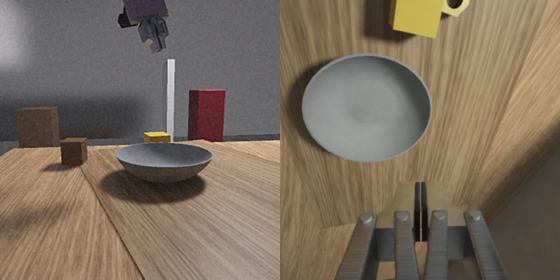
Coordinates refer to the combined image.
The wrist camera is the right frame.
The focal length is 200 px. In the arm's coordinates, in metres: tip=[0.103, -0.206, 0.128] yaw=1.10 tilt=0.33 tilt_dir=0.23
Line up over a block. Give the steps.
Block: pixel (416, 5)
Going straight down, the gripper lands at: (386, 68)
Error right in the image ~ 0.040 m
Error up in the image ~ 0.081 m
Image right, in the arm's axes = (cos(yaw), sin(yaw)) = (cos(1.10), sin(1.10)) = (0.454, 0.891)
Image up, in the arm's axes = (-sin(yaw), cos(yaw)) = (-0.891, 0.454)
Move = error right * image right + error up * image up = 0.040 * (0.454, 0.891) + 0.081 * (-0.891, 0.454) = (-0.054, 0.072) m
Target = tip + move = (0.103, -0.206) + (-0.054, 0.072) = (0.049, -0.134) m
Length of the move = sqrt((-0.054)**2 + 0.072**2) = 0.090 m
Lined up before moving (within 0.02 m)? 0.090 >= 0.02, so no
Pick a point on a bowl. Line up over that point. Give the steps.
Bowl: pixel (366, 107)
Going straight down, the gripper lands at: (386, 68)
Error right in the image ~ -0.038 m
Error up in the image ~ -0.070 m
Image right, in the arm's axes = (cos(yaw), sin(yaw)) = (cos(1.10), sin(1.10)) = (0.454, 0.891)
Image up, in the arm's axes = (-sin(yaw), cos(yaw)) = (-0.891, 0.454)
Move = error right * image right + error up * image up = -0.038 * (0.454, 0.891) + (-0.070) * (-0.891, 0.454) = (0.045, -0.066) m
Target = tip + move = (0.103, -0.206) + (0.045, -0.066) = (0.148, -0.272) m
Length of the move = sqrt(0.045**2 + (-0.066)**2) = 0.080 m
Lined up before moving (within 0.02 m)? 0.080 >= 0.02, so no
